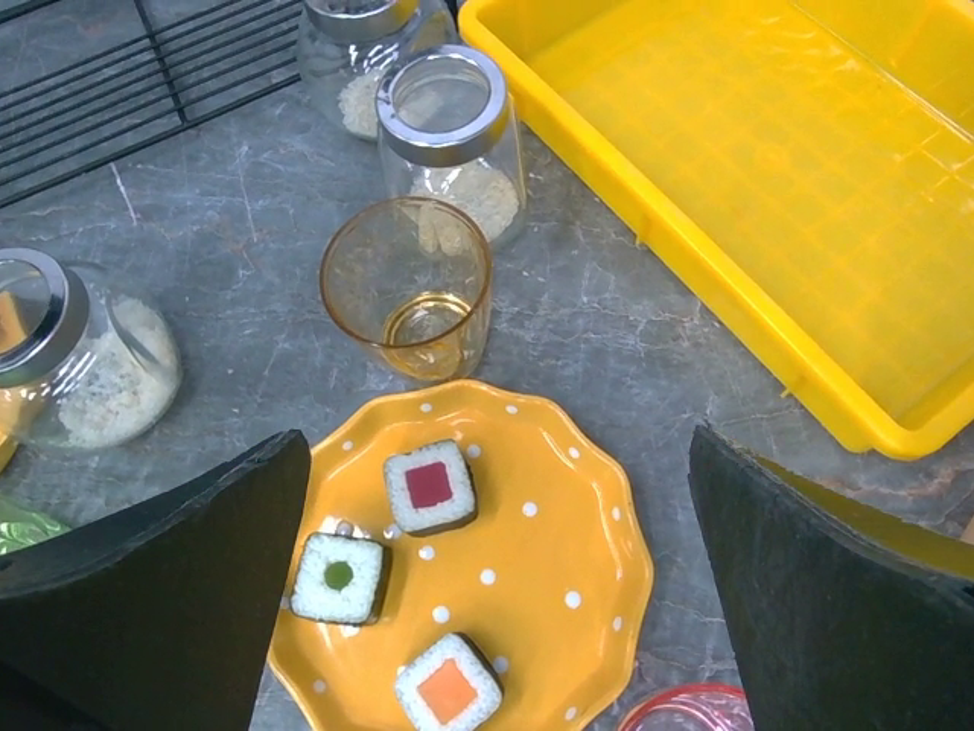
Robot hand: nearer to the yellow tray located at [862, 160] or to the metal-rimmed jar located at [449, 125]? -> Go with the metal-rimmed jar.
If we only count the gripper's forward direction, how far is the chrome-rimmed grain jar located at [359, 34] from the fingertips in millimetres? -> About 302 millimetres along the axis.
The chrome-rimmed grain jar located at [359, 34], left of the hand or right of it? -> The answer is left.
